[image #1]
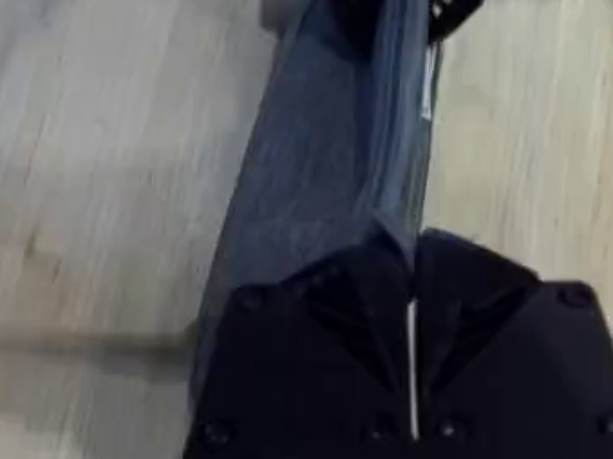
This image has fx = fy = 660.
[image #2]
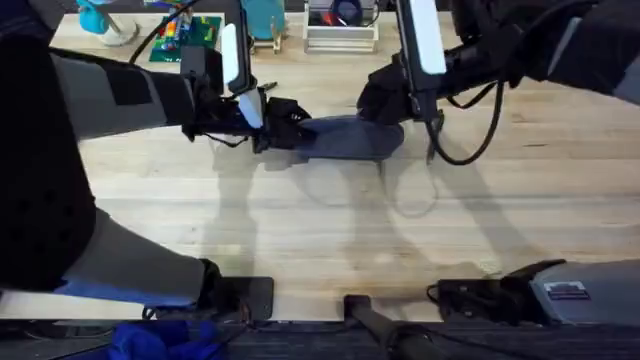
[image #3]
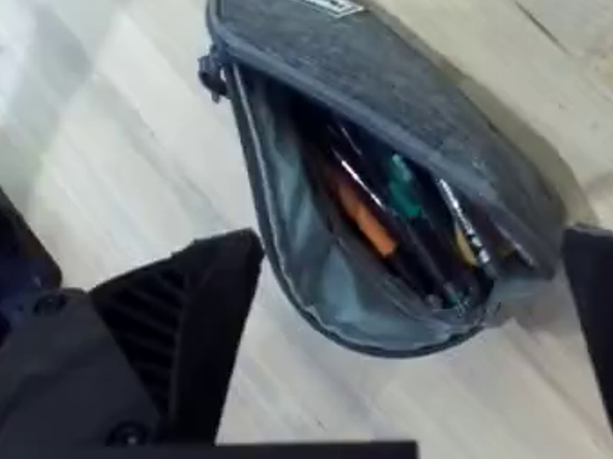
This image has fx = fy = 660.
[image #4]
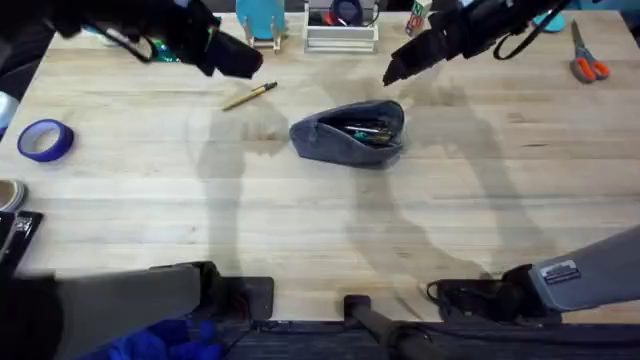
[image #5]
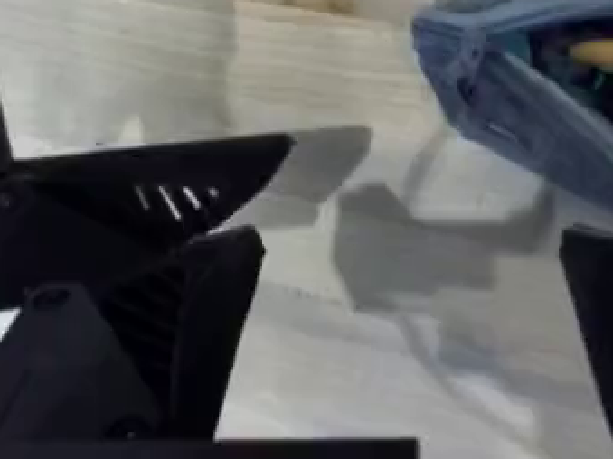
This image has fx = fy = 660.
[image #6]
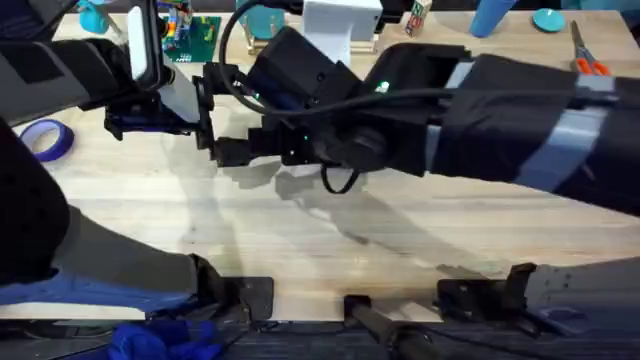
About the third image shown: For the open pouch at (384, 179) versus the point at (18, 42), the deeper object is the point at (18, 42).
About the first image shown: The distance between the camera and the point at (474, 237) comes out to 33 centimetres.
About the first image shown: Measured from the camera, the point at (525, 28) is 35 centimetres away.
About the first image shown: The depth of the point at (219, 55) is 31 centimetres.
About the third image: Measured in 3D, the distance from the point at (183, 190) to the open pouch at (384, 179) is 18 centimetres.
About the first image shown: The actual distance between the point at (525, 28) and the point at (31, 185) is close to 26 centimetres.
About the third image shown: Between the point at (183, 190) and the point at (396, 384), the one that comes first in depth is the point at (396, 384).
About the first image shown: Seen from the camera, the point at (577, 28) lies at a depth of 36 centimetres.
